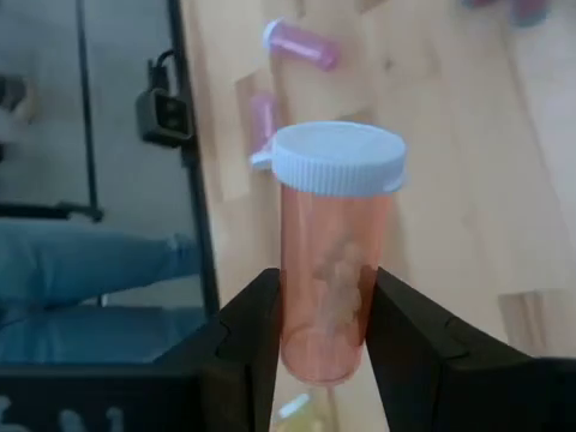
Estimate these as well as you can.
Q1. In terms of depth, which comes first from the camera: point [522, 96] or the pale orange-pink medicine bottle near [328, 288]?
1: the pale orange-pink medicine bottle near [328, 288]
2: point [522, 96]
A1. 1

Q2. Depth estimate for point [467, 316], please.
1: 25.6 centimeters
2: 13.6 centimeters
3: 7.3 centimeters
4: 3.9 centimeters
A2. 1

Q3. Which sits closer to the camera, point [385, 89] or point [509, 237], in this frame?
1: point [509, 237]
2: point [385, 89]
A3. 1

Q4. Point [360, 283] or point [88, 52], which one's closer?
1: point [360, 283]
2: point [88, 52]
A4. 1

Q5. how far away is point [210, 270] from the camera in this shot
1: 17.2 centimeters
2: 7.8 centimeters
3: 37.8 centimeters
4: 83.1 centimeters
A5. 3

Q6. How far is the pale orange-pink medicine bottle near [328, 288] to point [467, 316]?
1: 30.5 centimeters
2: 20.9 centimeters
A6. 2

